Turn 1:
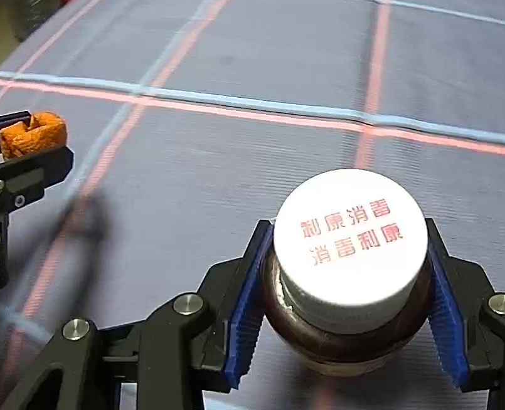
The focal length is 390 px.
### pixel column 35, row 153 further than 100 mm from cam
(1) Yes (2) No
1

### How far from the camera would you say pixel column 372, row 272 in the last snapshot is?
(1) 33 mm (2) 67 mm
2

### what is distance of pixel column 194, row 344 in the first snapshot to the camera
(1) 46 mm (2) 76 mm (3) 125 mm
2

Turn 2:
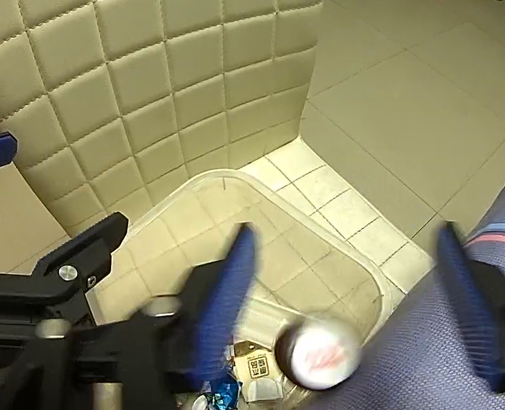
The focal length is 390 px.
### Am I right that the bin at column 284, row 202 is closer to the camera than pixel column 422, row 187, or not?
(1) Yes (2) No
1

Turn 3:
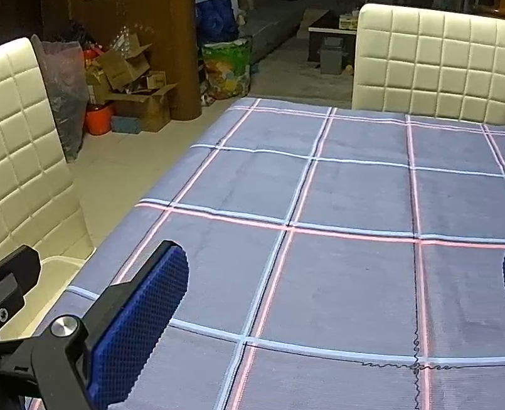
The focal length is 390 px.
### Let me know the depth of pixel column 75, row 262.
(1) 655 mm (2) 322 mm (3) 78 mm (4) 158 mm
1

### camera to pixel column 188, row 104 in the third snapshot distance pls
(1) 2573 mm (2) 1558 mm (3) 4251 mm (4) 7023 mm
1

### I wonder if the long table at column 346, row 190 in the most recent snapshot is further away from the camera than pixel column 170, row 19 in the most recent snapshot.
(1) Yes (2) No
2

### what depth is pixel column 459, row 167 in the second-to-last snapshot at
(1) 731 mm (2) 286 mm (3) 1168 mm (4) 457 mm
3

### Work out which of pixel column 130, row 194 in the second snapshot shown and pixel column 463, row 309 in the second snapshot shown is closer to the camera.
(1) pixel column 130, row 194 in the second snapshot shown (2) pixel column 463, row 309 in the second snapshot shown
2

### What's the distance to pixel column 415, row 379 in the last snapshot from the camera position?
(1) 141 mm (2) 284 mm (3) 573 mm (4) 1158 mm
2

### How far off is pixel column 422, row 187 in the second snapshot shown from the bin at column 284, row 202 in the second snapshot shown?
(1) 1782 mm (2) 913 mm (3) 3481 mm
2

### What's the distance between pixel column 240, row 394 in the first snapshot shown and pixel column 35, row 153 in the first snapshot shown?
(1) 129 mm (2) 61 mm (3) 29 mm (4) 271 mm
1

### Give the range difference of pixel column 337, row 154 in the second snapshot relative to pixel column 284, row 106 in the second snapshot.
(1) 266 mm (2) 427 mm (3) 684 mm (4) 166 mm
3

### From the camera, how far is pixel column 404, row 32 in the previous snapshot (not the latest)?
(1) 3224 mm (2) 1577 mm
2

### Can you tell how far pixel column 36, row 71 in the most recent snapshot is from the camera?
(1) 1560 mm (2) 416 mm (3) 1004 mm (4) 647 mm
4

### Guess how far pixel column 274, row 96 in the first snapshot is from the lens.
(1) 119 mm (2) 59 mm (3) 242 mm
3

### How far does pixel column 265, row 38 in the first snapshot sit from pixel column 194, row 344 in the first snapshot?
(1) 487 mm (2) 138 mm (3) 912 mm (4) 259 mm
4

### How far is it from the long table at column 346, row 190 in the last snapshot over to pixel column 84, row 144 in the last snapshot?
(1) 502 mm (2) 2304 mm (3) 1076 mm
2

